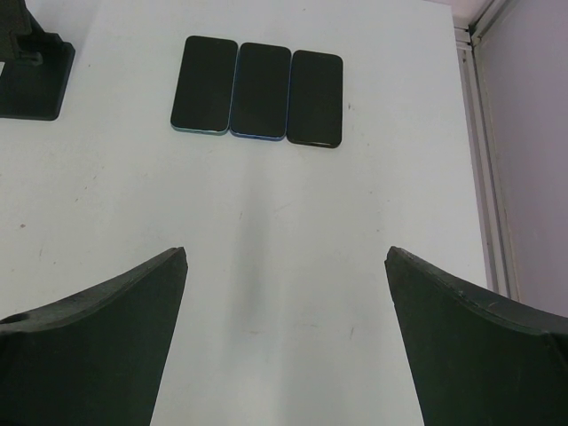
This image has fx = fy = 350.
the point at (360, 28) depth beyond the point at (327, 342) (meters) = 0.151
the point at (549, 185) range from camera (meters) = 0.440
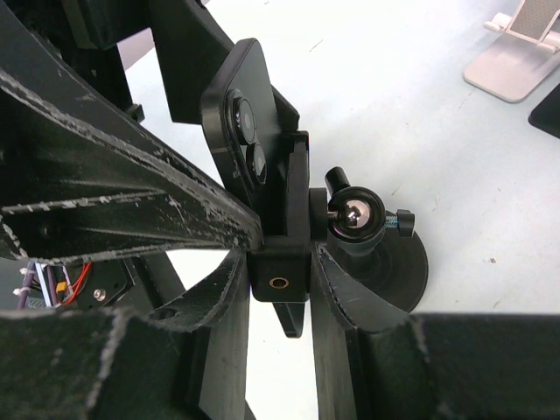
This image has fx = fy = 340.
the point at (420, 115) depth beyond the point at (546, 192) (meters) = 0.069
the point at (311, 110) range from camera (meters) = 0.413
